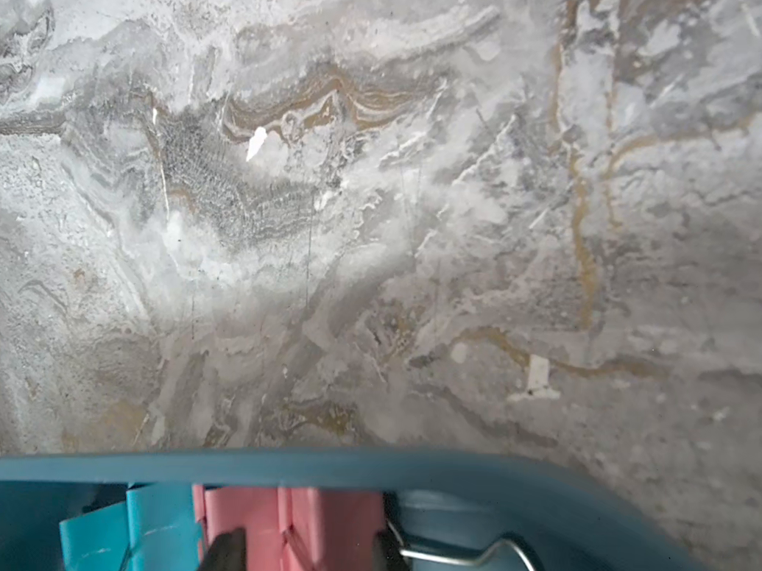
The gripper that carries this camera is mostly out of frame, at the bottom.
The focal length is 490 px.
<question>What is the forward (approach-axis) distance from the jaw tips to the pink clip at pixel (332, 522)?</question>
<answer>22 mm</answer>
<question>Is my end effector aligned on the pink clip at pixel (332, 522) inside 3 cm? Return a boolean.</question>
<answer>true</answer>
